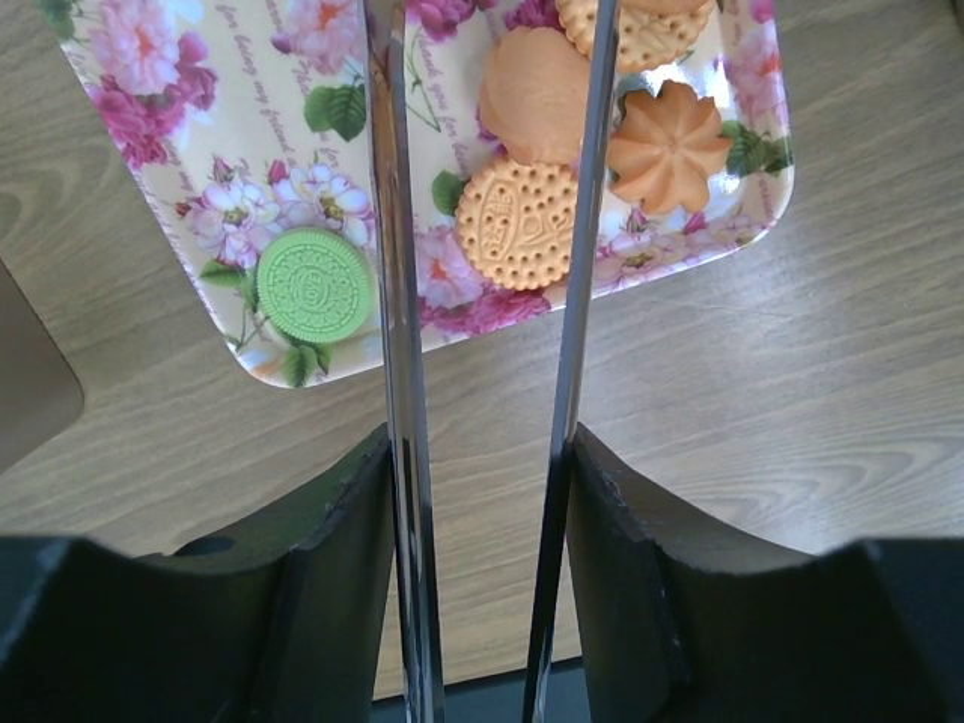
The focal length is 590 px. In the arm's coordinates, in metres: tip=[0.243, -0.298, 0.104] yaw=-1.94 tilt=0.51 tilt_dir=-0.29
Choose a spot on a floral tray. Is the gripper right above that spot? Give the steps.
Floral tray: pixel (166, 91)
Going straight down, the gripper lands at: (491, 338)
Error right in the image ≈ -0.114 m
Error up in the image ≈ 0.087 m
Image right, in the arm's axes = (cos(yaw), sin(yaw)) = (cos(-1.94), sin(-1.94)) = (-0.361, -0.933)
Image up, in the arm's axes = (-sin(yaw), cos(yaw)) = (0.933, -0.361)
Move = error right × image right + error up × image up = -0.114 × (-0.361, -0.933) + 0.087 × (0.933, -0.361) = (0.122, 0.075) m
New position = tip + move = (0.243, -0.298) + (0.122, 0.075) = (0.365, -0.223) m
Distance to move = √(0.122² + 0.075²) = 0.143 m
Lined up (within 0.02 m)? 0.143 ≥ 0.02, so no
